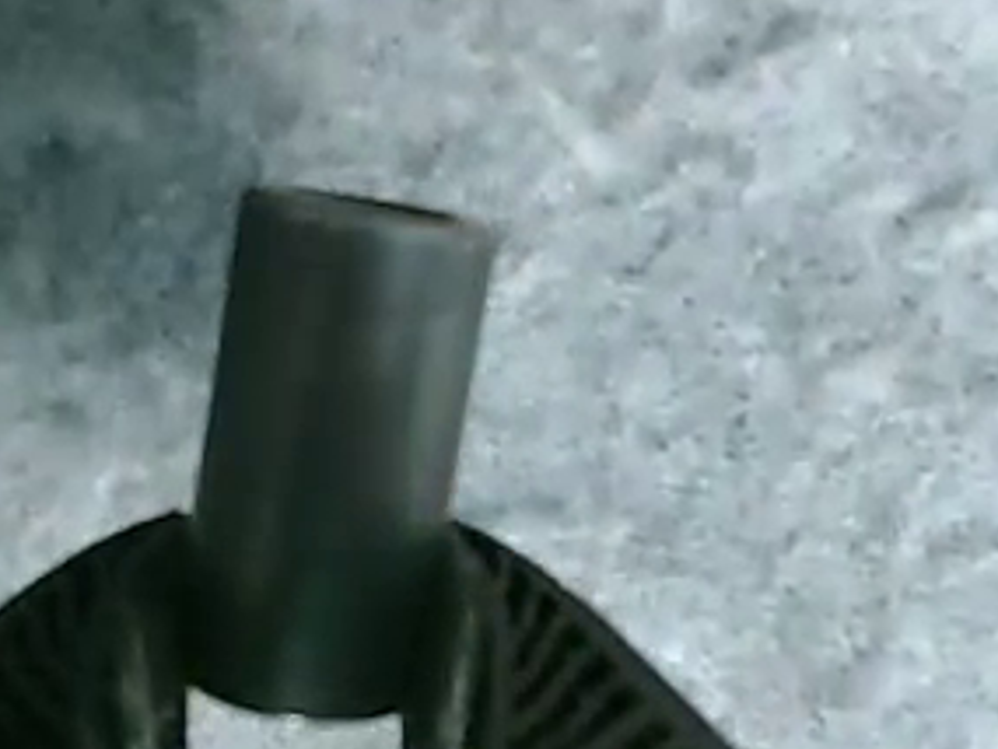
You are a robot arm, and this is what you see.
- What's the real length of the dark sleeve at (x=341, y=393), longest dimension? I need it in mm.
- Around 38 mm.
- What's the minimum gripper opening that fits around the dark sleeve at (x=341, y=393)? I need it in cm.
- Around 1.8 cm.
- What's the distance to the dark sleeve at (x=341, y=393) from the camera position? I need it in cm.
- Around 11.2 cm.
